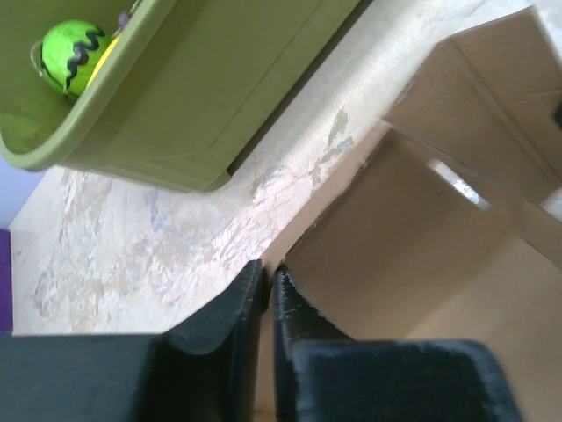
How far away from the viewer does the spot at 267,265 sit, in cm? Its depth is about 14.2 centimetres.
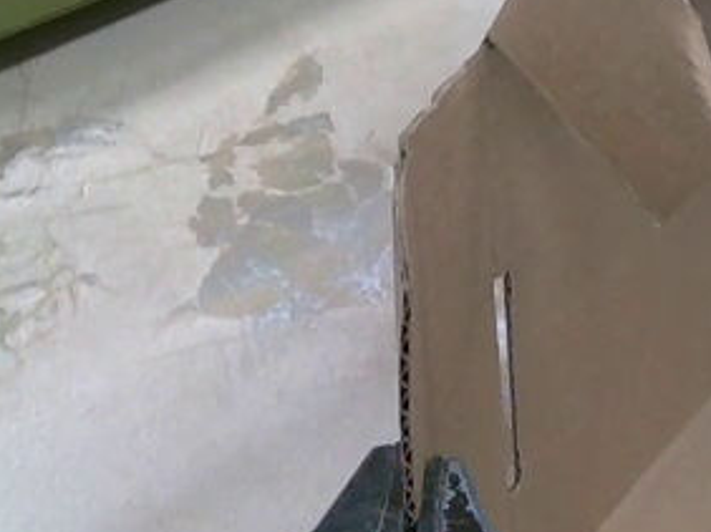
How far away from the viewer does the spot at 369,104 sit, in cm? Its depth is about 35.4 centimetres.
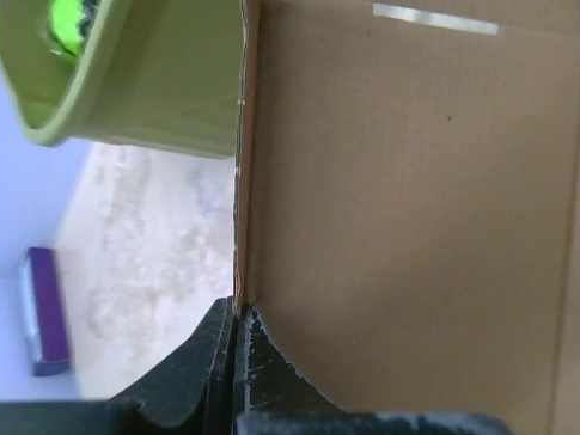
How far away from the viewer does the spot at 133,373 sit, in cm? Its depth is about 49.2 centimetres.
